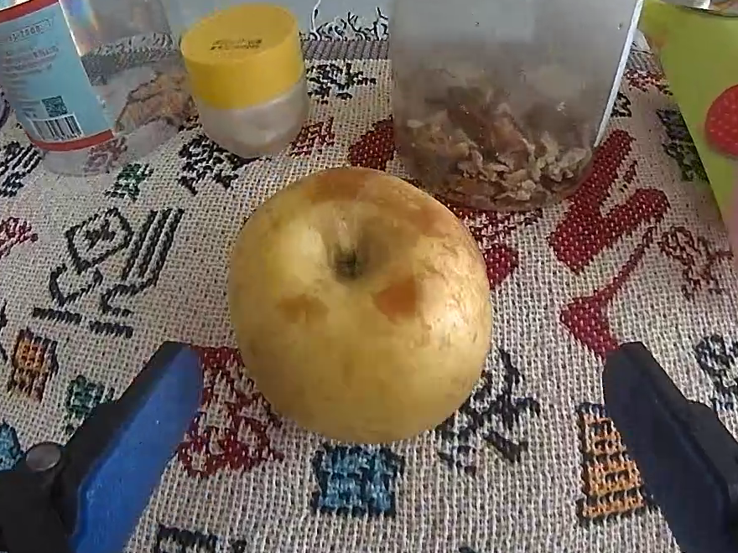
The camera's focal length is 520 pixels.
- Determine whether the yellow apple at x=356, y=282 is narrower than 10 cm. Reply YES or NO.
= YES
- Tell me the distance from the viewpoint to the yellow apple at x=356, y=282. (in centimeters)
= 10.4
